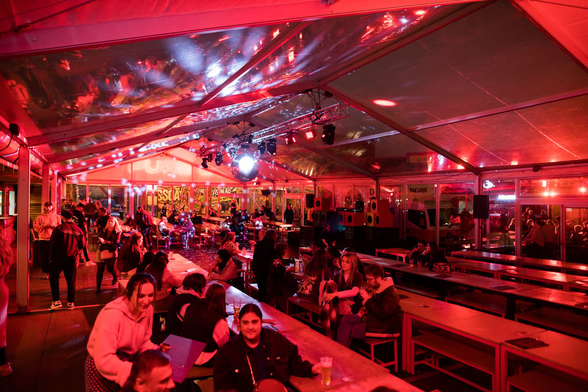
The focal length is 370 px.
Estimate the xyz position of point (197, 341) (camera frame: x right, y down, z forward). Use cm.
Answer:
(-69, 103, 261)

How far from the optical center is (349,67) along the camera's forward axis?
6578 mm

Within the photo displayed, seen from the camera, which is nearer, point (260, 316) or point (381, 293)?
point (260, 316)

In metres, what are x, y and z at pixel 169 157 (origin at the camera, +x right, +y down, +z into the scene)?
(-6.68, -2.07, 19.75)

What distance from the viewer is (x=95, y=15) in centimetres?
206

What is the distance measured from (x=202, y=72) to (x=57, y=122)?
2.05 m

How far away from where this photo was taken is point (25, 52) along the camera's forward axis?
213 centimetres

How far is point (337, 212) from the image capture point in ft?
45.6

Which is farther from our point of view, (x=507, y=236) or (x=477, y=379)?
(x=507, y=236)

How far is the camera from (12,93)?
3178 mm

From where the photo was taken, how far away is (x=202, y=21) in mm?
2443

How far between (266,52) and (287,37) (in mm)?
351

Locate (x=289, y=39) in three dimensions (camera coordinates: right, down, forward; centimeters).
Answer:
(-5, -177, 417)

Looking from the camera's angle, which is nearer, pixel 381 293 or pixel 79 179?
pixel 381 293

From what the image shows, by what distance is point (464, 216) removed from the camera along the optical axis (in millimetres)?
11289

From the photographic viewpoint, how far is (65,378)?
3672 mm

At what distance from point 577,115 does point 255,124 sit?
818 cm

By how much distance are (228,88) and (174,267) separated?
298 cm

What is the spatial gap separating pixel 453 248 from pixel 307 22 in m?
9.80

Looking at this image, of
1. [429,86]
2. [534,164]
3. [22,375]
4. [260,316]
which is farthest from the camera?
[534,164]

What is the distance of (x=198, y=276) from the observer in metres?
3.27

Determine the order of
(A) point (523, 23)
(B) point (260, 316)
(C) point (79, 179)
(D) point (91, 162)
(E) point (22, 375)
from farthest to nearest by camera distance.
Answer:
(C) point (79, 179) → (D) point (91, 162) → (A) point (523, 23) → (E) point (22, 375) → (B) point (260, 316)

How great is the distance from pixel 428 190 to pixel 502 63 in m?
7.12
